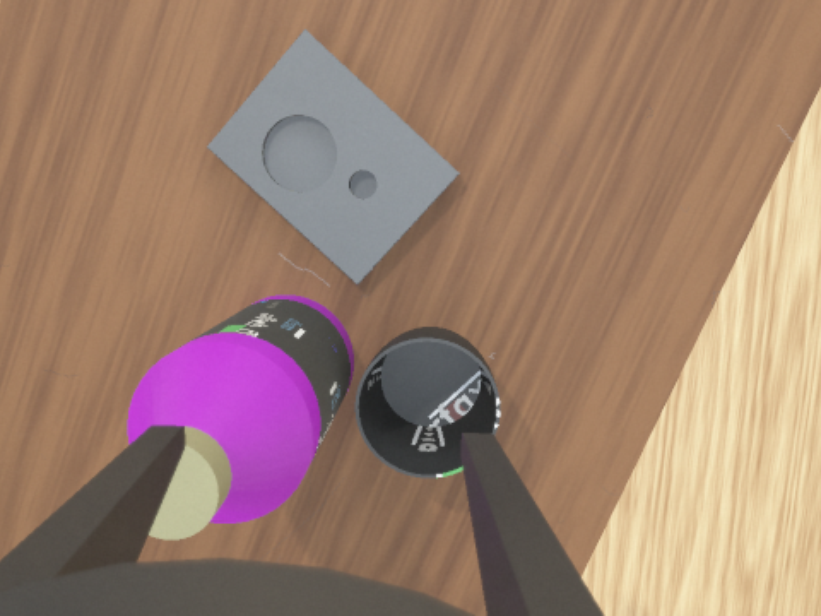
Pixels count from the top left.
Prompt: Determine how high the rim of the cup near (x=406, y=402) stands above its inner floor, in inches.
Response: Approx. 2.0 inches.

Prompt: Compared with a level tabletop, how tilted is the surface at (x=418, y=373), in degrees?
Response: Approx. 0°.

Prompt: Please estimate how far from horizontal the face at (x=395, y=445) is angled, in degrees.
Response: Approx. 86°.

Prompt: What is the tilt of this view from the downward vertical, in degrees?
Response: Approx. 10°.

